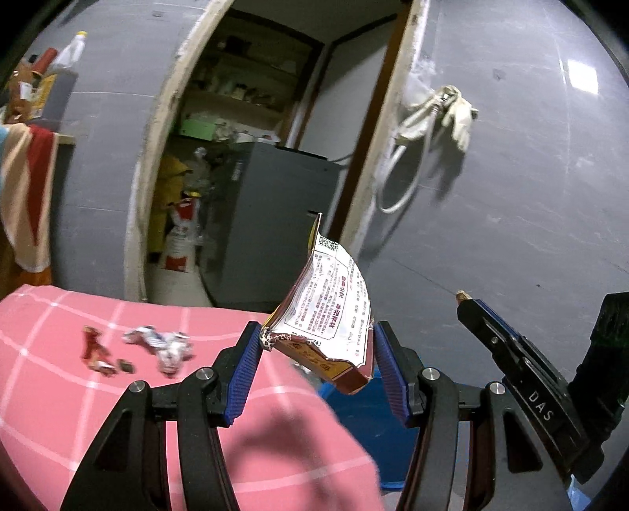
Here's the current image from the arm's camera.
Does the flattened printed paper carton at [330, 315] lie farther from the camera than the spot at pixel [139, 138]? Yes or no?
no

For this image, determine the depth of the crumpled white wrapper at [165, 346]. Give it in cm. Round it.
That's 22 centimetres.

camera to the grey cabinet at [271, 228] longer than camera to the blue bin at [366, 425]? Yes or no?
yes

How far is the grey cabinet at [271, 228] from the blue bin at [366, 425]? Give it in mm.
I'd say 883 millimetres.

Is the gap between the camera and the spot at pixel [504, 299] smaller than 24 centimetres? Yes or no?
no

